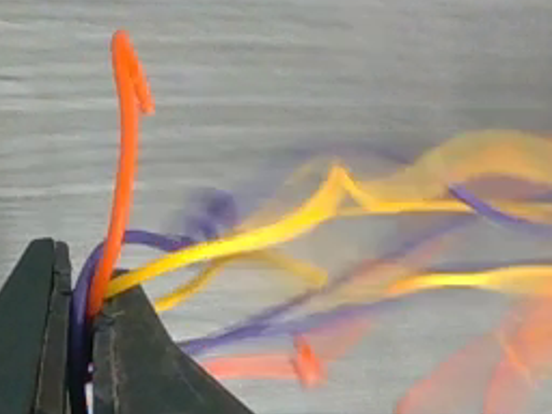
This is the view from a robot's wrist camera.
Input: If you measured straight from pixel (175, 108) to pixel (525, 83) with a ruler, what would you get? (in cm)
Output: About 10.5 cm.
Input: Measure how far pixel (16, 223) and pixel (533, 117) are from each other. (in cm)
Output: About 15.0 cm.
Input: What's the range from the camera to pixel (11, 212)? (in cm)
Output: About 21.5 cm.
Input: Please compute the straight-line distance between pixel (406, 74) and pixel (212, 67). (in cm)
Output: About 5.6 cm.
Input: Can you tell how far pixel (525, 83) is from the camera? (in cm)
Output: About 27.8 cm.
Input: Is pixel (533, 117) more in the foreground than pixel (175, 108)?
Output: No.
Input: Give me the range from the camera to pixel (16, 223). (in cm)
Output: About 21.5 cm.
